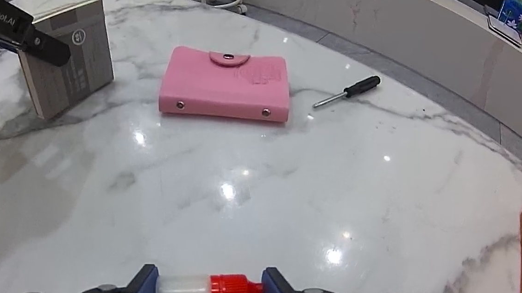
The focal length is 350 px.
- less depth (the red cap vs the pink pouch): the red cap
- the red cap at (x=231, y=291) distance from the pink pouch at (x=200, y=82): 0.186 metres
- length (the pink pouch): 0.100 metres
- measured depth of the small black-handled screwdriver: 0.300 metres
